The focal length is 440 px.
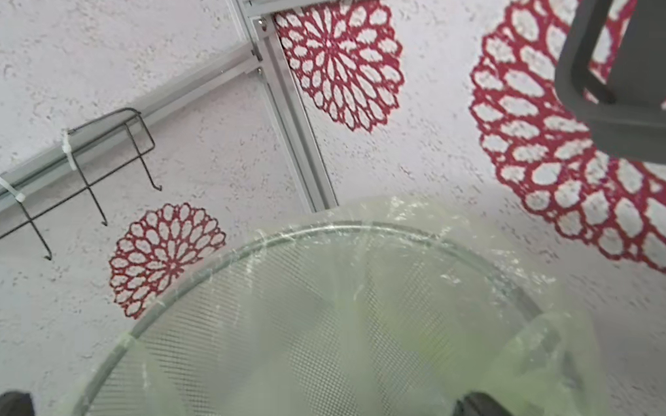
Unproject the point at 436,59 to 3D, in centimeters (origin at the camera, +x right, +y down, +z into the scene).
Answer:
(8.7, -12.5, 40.8)

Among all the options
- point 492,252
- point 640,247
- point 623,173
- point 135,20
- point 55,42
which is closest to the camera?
point 492,252

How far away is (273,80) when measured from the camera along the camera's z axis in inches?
23.18

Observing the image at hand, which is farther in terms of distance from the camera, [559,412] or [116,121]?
[116,121]

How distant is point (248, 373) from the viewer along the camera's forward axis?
35.7 cm

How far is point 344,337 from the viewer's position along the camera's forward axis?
36.4cm

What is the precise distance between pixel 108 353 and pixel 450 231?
231 millimetres

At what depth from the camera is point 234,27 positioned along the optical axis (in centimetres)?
55.9

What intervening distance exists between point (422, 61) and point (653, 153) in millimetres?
241

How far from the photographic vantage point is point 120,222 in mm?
528

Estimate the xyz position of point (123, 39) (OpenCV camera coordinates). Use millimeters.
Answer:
(-252, -190, 477)

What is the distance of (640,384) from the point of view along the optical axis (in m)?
0.450

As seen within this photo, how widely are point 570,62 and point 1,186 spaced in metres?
0.500

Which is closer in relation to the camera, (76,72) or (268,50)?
(76,72)

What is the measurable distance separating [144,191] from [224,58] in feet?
0.629

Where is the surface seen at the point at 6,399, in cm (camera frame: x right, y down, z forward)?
(-6.5, 3.6, 7.9)

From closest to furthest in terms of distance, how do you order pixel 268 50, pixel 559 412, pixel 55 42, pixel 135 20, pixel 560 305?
pixel 559 412 < pixel 560 305 < pixel 55 42 < pixel 135 20 < pixel 268 50

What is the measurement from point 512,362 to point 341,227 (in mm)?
130

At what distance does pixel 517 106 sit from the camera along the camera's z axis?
377mm

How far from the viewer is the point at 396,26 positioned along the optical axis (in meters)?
0.419

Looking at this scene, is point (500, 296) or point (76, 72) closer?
point (500, 296)

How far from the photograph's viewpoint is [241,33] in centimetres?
56.2

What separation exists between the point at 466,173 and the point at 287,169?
0.291 m
